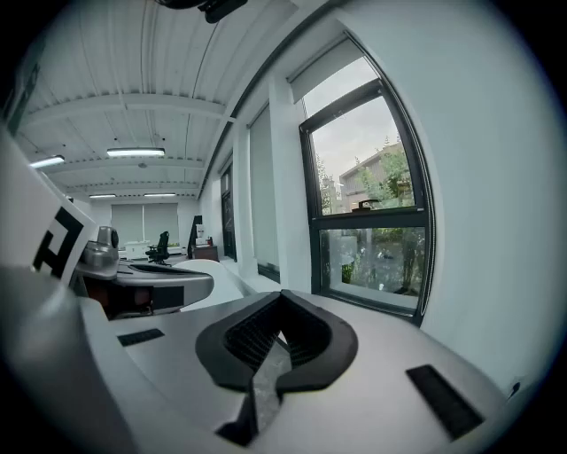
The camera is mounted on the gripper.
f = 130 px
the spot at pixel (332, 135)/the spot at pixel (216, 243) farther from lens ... the spot at pixel (216, 243)
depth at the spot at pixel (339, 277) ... 1009 mm
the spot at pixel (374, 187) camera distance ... 718 mm
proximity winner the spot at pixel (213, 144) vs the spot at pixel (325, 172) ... the spot at pixel (325, 172)
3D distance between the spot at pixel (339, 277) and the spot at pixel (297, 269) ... 388 mm
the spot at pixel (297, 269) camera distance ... 923 mm
